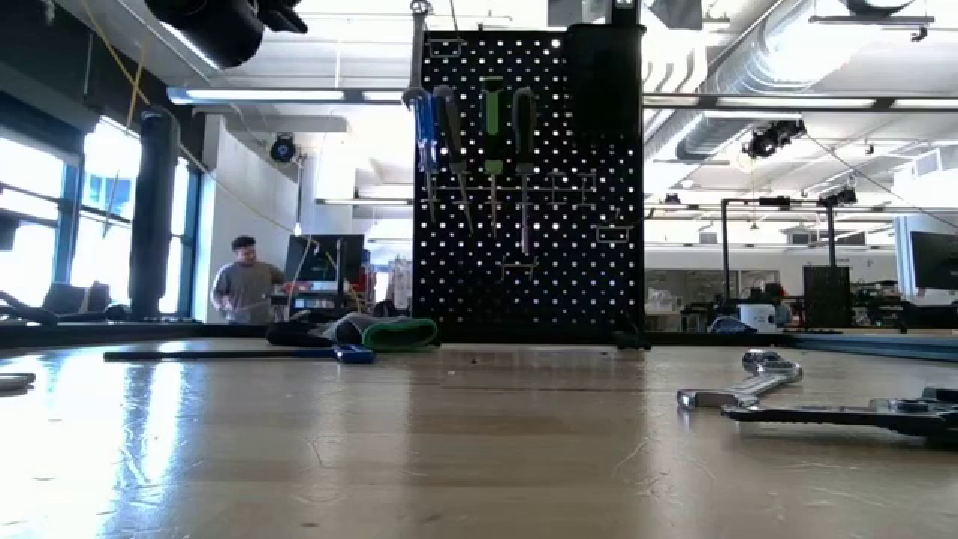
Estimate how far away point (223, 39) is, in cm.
36.1
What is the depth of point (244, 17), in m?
0.365
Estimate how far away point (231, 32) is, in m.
0.360
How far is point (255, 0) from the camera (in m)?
0.406
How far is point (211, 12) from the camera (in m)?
0.338
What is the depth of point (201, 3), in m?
0.339
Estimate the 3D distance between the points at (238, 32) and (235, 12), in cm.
1.4
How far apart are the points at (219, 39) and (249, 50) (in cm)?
2.7
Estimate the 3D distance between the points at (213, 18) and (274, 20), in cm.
4.4
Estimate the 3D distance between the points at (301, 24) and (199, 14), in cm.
6.9
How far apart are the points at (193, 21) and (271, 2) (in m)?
0.054
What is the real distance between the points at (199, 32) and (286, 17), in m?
0.061
